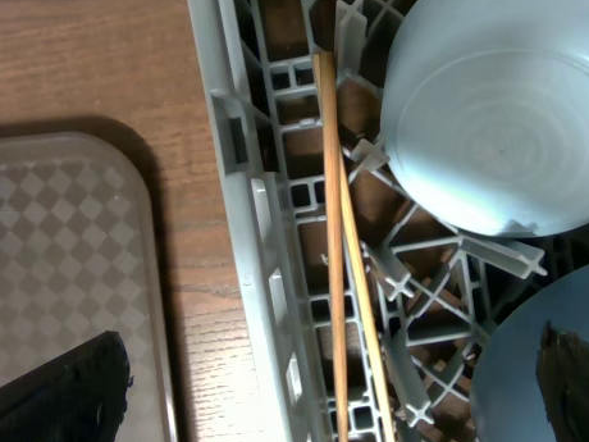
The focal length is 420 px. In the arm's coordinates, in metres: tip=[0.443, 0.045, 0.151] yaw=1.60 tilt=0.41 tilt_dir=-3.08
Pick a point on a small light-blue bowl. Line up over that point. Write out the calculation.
Small light-blue bowl: at (533, 101)
Where the gripper would land: (329, 275)
Gap right in the picture ≈ 0.070 m
Gap up in the picture ≈ 0.073 m
Picture right, in the arm's axes = (cos(yaw), sin(yaw)) = (cos(1.60), sin(1.60)) = (-0.029, 1.000)
Picture up, in the arm's axes = (-sin(yaw), cos(yaw)) = (-1.000, -0.029)
Move = gap right × picture right + gap up × picture up = 0.070 × (-0.029, 1.000) + 0.073 × (-1.000, -0.029) = (-0.075, 0.068) m
Goal = tip + move = (0.443, 0.045) + (-0.075, 0.068) = (0.368, 0.113) m
Length of the move = √((-0.075)² + 0.068²) = 0.101 m
Lined up already (within 0.02 m)? 0.101 ≥ 0.02, so no
